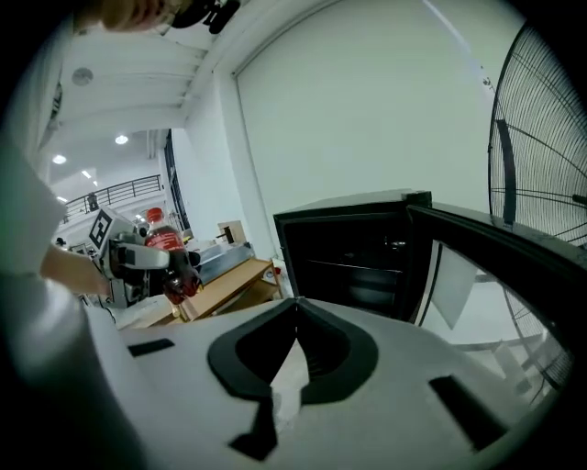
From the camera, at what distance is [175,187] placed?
415.5 cm

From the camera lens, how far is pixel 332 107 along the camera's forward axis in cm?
66.4

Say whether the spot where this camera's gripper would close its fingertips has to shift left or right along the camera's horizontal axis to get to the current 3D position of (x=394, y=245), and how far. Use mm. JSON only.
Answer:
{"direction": "right", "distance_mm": 241}

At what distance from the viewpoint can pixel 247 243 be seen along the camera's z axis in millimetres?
1216

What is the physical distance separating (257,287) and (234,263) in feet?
0.94

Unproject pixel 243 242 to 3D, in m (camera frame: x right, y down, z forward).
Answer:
(-0.464, 0.111, 1.229)

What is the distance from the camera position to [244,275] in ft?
2.96

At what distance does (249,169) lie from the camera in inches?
47.19

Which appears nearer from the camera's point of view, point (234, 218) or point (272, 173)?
point (272, 173)

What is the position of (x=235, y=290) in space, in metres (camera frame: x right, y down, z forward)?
(-0.349, 0.357, 0.749)

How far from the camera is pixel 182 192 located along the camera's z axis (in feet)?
7.99

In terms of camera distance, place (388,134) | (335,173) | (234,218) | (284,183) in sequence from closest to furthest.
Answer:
1. (388,134)
2. (335,173)
3. (284,183)
4. (234,218)

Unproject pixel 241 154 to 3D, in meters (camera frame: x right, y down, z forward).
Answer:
(-0.482, -0.705, 1.141)

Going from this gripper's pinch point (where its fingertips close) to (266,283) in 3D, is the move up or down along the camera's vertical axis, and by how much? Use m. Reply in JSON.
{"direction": "down", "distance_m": 0.413}

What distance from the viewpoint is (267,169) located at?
3.720 feet

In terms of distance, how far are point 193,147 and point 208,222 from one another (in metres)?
1.14

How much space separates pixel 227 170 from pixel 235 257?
0.79 metres

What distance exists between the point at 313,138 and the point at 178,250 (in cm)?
95.7

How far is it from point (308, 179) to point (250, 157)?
2.213 ft

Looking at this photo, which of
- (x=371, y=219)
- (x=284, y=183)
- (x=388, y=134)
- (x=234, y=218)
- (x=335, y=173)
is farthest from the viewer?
(x=234, y=218)

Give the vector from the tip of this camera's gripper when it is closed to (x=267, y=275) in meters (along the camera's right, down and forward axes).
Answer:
(-0.223, 0.340, 1.051)

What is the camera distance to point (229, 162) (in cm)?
109.3

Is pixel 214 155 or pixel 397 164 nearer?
pixel 397 164

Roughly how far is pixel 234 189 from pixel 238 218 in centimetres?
27.3

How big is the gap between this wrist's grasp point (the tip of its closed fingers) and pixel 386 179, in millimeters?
816

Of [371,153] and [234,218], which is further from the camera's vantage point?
[234,218]

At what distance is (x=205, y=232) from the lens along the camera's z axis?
2085 mm
